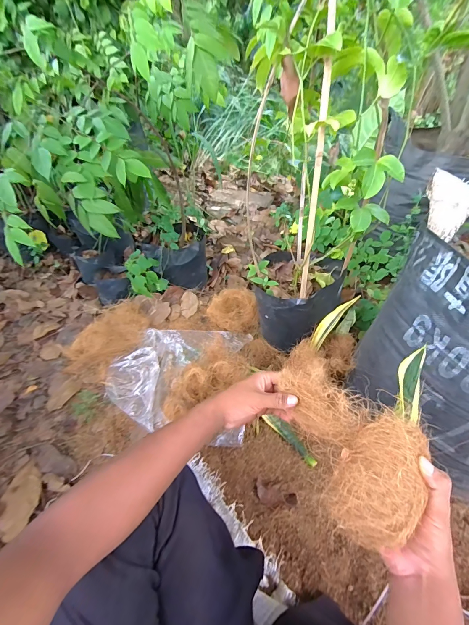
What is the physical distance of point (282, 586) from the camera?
499 millimetres

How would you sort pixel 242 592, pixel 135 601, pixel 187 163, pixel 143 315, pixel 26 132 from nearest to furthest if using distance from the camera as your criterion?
1. pixel 135 601
2. pixel 242 592
3. pixel 26 132
4. pixel 143 315
5. pixel 187 163

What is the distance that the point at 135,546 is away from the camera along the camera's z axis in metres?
0.37

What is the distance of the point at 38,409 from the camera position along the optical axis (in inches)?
29.61

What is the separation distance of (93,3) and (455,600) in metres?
1.55

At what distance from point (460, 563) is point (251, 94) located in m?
2.47

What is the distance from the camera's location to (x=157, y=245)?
92.4cm

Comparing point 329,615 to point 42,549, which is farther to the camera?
point 329,615

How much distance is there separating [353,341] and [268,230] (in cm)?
61.4

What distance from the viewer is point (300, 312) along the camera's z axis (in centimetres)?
68.1

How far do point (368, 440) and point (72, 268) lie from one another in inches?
44.46

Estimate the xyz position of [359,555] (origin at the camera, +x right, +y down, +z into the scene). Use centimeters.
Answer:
(21.6, 42.1, 50.8)

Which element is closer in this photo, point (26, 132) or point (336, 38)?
point (336, 38)

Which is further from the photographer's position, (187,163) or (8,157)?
(187,163)

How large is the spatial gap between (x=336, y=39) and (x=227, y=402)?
1.663ft

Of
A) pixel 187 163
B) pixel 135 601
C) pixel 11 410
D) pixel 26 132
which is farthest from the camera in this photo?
pixel 187 163

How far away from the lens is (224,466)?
24.85 inches

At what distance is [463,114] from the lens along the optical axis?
0.77 m

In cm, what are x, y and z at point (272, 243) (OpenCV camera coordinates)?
(14.4, -25.9, 110.2)

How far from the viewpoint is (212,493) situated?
0.59m

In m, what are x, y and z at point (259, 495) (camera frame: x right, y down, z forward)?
(0.051, 0.370, 0.595)

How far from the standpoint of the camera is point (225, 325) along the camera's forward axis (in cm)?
87.2

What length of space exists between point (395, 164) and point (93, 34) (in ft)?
3.71
